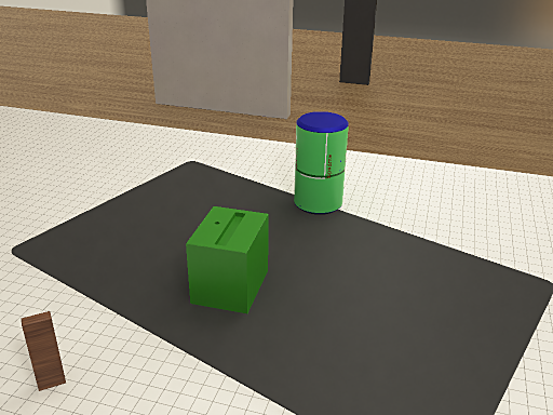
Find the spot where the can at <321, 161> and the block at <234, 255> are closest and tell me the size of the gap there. 0.14 m
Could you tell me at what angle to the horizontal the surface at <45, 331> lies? 90 deg
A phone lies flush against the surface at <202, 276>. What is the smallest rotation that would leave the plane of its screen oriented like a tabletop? 90 deg
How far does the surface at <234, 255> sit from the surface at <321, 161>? 0.22 m
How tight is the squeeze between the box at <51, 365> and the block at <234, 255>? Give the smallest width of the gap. 0.14 m
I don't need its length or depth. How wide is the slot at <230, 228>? 0.01 m
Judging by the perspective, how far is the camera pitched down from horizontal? 29 deg
